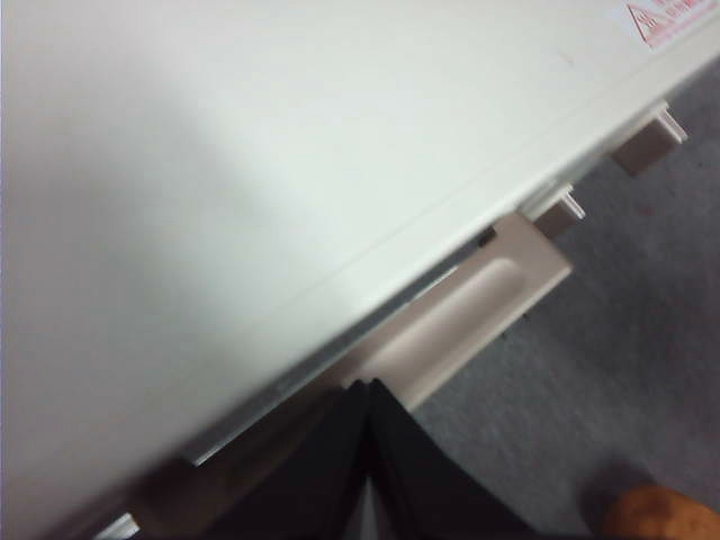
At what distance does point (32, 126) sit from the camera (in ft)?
0.390

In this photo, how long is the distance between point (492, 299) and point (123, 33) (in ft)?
0.399

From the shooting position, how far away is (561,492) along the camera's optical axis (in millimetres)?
331

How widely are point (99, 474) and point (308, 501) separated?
0.050 meters

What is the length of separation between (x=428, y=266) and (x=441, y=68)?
0.203 feet

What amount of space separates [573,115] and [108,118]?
0.418 feet

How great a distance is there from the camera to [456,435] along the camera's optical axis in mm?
330

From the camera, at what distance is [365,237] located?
0.126 metres

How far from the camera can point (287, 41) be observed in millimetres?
141

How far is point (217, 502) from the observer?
115 millimetres

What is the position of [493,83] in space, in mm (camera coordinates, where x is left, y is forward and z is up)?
(-37, 152, 55)

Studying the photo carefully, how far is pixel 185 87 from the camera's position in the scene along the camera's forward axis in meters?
0.130

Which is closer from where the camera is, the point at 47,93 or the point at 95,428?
the point at 95,428

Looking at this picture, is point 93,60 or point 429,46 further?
point 429,46

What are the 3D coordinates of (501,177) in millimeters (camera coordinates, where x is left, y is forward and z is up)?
(-36, 141, 26)

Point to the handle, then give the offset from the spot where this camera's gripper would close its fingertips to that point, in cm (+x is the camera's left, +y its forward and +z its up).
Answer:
(473,316), offset (-2.9, 2.2, 1.7)

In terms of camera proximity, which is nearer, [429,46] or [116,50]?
[116,50]

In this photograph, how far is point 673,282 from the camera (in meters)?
0.416
